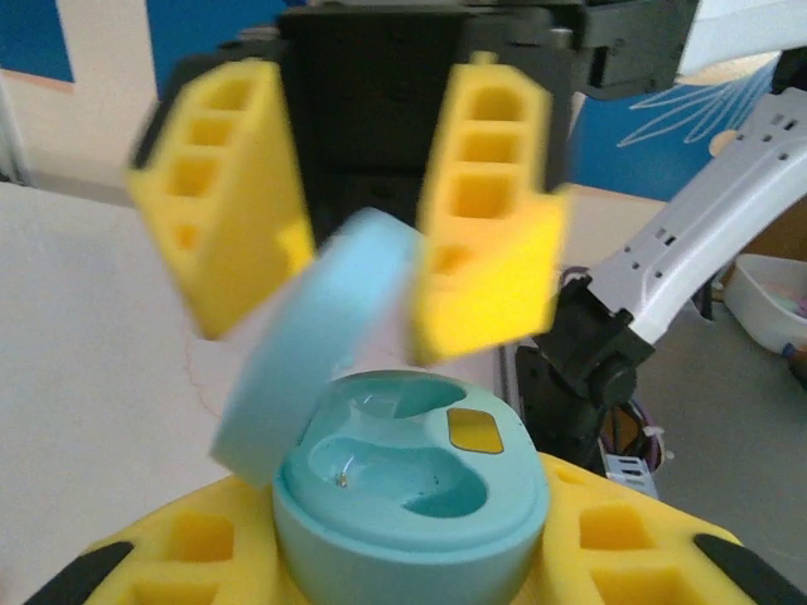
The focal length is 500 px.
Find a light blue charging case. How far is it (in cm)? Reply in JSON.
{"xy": [394, 516], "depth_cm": 5.7}
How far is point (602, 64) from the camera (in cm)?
19.7
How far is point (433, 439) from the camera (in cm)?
7.6
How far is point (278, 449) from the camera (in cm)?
6.1
